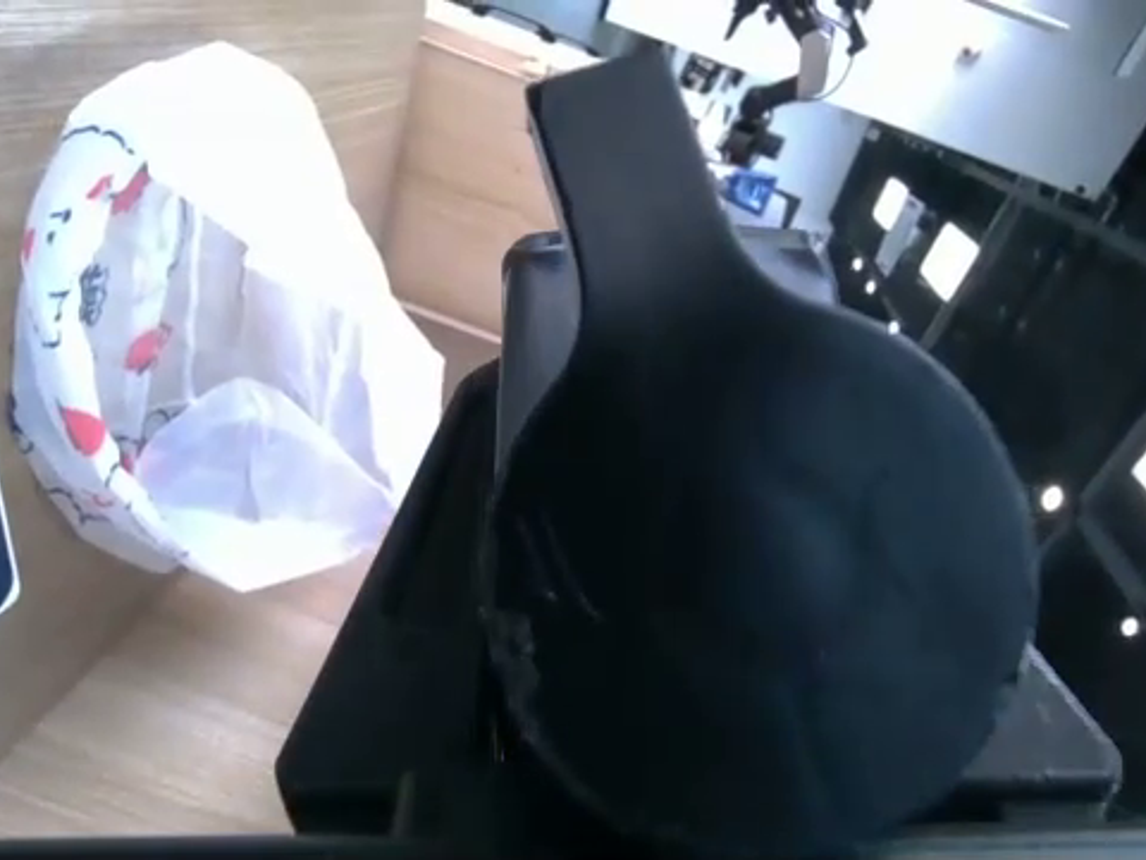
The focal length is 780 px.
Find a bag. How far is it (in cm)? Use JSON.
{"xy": [225, 390], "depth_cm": 54.9}
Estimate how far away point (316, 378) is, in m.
0.558
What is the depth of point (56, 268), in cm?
32.1
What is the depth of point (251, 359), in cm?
55.5
